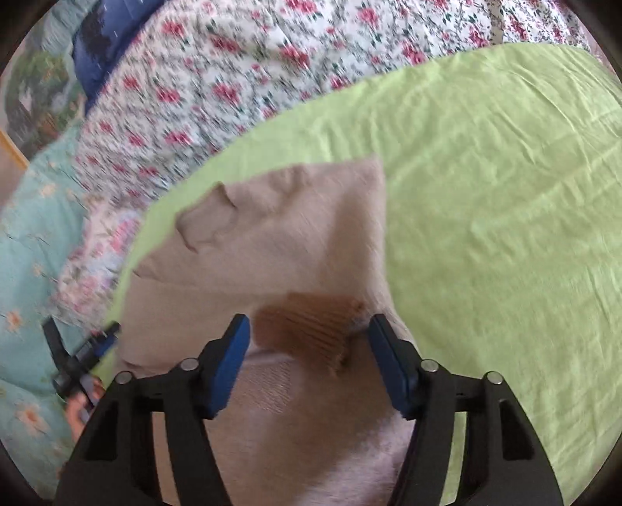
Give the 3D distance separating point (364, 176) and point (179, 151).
around 16.9 in
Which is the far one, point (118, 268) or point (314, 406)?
point (118, 268)
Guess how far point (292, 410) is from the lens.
around 5.8 in
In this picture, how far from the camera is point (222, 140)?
around 16.8 in
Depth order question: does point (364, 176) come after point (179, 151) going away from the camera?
no
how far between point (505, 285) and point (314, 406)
around 5.9 in
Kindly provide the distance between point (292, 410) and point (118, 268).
around 24.5 in
